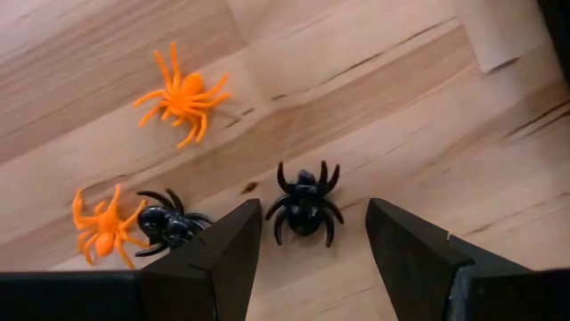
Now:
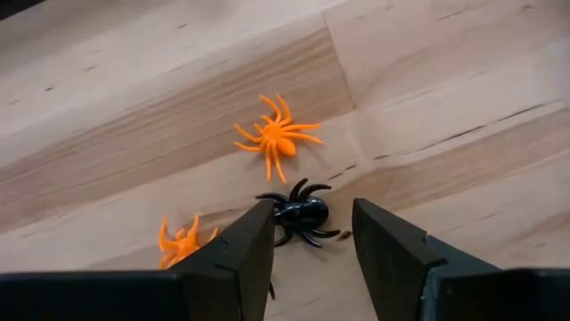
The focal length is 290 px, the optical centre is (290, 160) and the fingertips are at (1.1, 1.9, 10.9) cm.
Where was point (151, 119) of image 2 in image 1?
[6, 80]
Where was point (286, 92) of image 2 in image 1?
[166, 33]
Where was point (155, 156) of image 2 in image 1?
[23, 123]
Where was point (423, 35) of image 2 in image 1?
out of view
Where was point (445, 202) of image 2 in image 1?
[350, 139]
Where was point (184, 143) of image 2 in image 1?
[54, 105]
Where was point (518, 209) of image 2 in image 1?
[423, 138]
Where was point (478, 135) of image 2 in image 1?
[378, 64]
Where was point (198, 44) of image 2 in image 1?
out of view
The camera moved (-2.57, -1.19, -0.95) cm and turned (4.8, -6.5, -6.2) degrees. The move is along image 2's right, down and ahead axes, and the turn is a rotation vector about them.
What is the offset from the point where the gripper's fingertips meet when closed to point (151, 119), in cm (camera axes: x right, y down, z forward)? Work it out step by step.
Same point in image 1: (6, 80)
Lens distortion: small
Corrected for the turn = (6, 80) rotated by (-4.8, 6.5, 6.2) degrees = (77, 87)
Shift in x = 77 − 151 = -74 px
Pixels from centre = 77 − 290 = -213 px
Depth = (focal length × move right − pixels from centre × move ahead) / shift = (290 × (-2.57) − (-213) × (-0.95)) / (-74) = (-745.3 − 202.35) / (-74) = -947.65 / (-74) = 12.8 cm
Right of the camera = (x − centre x) × depth / focal length = (151 − 290) × 12.8 / 290 = -6.1 cm
Down from the camera = (y − centre y) × depth / focal length = (119 − 160) × 12.8 / 290 = -1.8 cm
From the fingertips = (right, down, depth) − fingertips = (-6.1, -1.8, 12.8) − (1.1, 1.9, 10.9) = (-7.2, -3.7, 1.9) cm
Would the fingertips close on that exact spot? no
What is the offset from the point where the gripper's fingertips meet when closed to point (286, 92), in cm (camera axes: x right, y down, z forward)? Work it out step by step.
Same point in image 1: (166, 33)
Lens distortion: small
Corrected for the turn = (166, 33) rotated by (-4.8, 6.5, 6.2) degrees = (219, 55)
Shift in x = 219 − 286 = -67 px
Pixels from centre = 219 − 290 = -71 px
Depth = (focal length × move right − pixels from centre × move ahead) / shift = (290 × (-2.57) − (-71) × (-0.95)) / (-67) = (-745.3 − 67.45) / (-67) = -812.75 / (-67) = 12.1 cm
Right of the camera = (x − centre x) × depth / focal length = (286 − 290) × 12.1 / 290 = -0.2 cm
Down from the camera = (y − centre y) × depth / focal length = (92 − 160) × 12.1 / 290 = -2.8 cm
From the fingertips = (right, down, depth) − fingertips = (-0.2, -2.8, 12.1) − (1.1, 1.9, 10.9) = (-1.3, -4.7, 1.2) cm
Would the fingertips close on that exact spot? no
